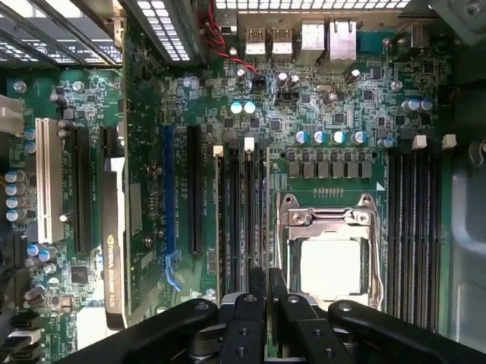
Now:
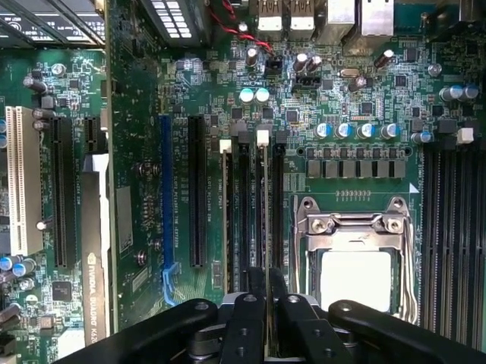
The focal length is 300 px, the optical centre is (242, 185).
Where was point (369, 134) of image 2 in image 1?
[340, 140]
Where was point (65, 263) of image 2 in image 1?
[83, 250]
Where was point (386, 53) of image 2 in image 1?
[353, 72]
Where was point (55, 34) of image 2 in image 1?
[75, 57]
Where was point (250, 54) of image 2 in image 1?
[239, 74]
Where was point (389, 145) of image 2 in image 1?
[359, 150]
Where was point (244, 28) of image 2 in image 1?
[234, 52]
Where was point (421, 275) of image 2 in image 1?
[387, 261]
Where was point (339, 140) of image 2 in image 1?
[316, 145]
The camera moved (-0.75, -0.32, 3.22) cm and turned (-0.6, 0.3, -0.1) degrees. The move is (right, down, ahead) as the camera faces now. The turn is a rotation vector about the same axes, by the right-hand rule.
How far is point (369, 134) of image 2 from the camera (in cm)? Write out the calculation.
Match in image 1: (340, 140)
Lens distortion: small
Without the rotation = (340, 140) rotated by (0.6, -0.3, 0.1) degrees = (339, 137)
Parallax in x = 339 - 369 = -30 px
Pixels from centre = 339 - 242 = 97 px
Depth = (focal length × move right - pixels from centre × move ahead) / parallax = (300 × (-0.75) - 97 × 3.22) / (-30) = (-225 - 312.34) / (-30) = -537.34 / (-30) = 17.9 cm
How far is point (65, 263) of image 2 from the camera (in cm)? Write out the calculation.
Match in image 1: (83, 250)
Lens distortion: small
Without the rotation = (83, 250) rotated by (0.6, -0.3, 0.1) degrees = (81, 247)
Parallax in x = 81 - 65 = 16 px
Pixels from centre = 81 - 242 = -161 px
Depth = (focal length × move right - pixels from centre × move ahead) / parallax = (300 × (-0.75) - (-161) × 3.22) / 16 = (-225 - (-518.42)) / 16 = 293.42 / 16 = 18.3 cm
